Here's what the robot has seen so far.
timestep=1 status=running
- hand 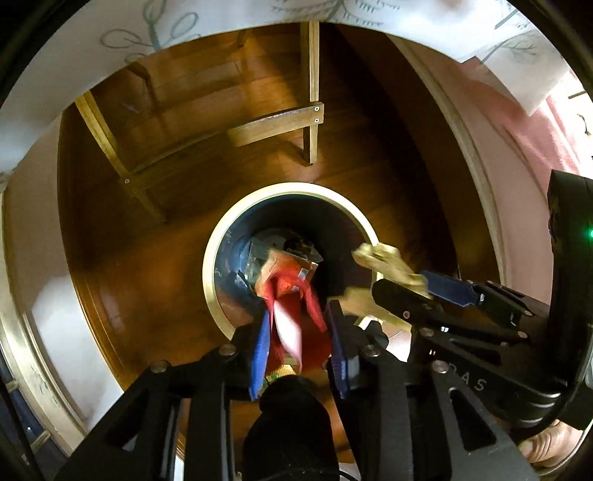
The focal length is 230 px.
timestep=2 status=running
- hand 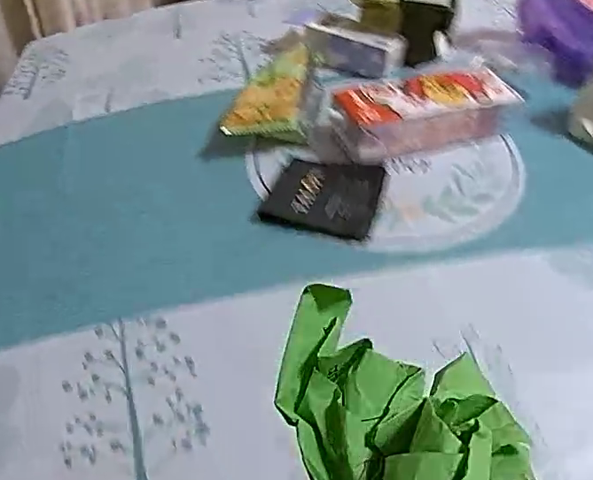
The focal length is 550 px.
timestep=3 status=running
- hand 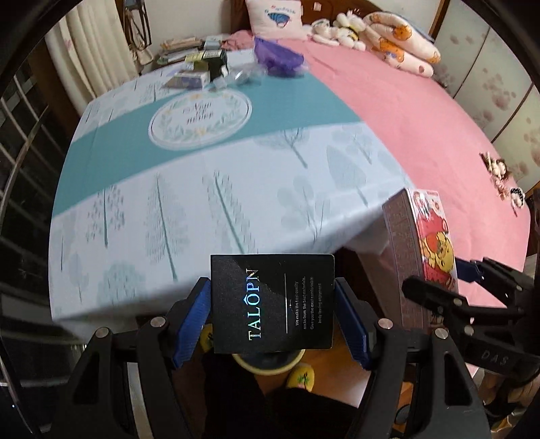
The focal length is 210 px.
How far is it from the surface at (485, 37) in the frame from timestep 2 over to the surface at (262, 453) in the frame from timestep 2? About 49.3 centimetres.
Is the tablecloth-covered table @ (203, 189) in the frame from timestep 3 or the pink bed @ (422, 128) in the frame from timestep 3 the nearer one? The tablecloth-covered table.
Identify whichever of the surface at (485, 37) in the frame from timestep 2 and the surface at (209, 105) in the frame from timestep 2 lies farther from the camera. The surface at (485, 37) in the frame from timestep 2.
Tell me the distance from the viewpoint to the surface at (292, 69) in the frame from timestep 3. About 39.5 centimetres.
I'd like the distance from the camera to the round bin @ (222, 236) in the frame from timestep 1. About 26.9 centimetres.
